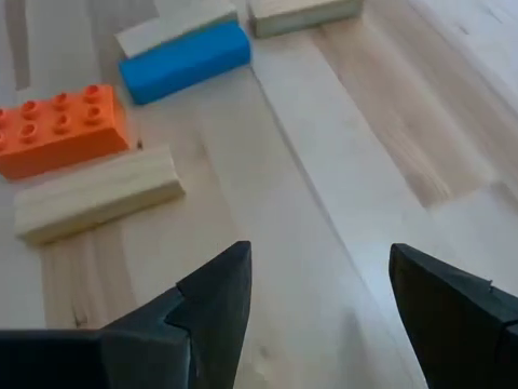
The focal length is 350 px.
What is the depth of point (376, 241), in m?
0.160
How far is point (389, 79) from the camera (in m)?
0.208
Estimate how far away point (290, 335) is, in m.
0.143
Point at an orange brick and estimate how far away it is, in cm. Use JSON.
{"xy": [50, 134], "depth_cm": 17.3}
